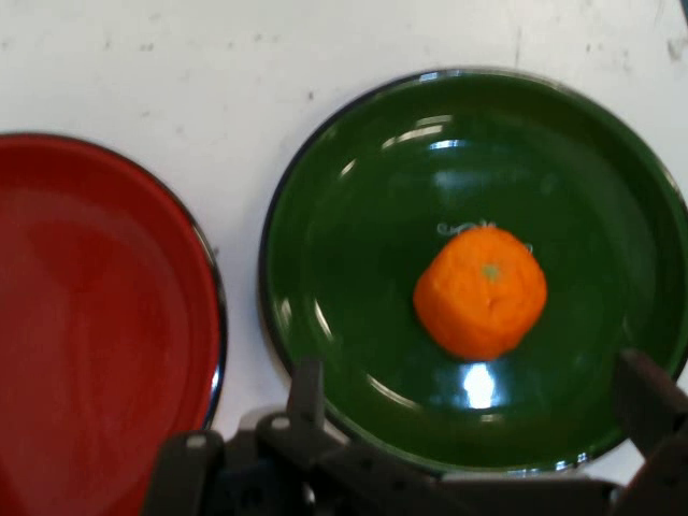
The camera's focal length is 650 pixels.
> Would the orange at column 481, row 290 make it through a 10 cm-wide passage? (Y/N)
Y
> What's the depth of the red plate at column 96, row 323 in this frame (centimetres)?
36.1
> How far away from the viewer does the green plate at column 354, row 216 sit (centimetres)?
37.6
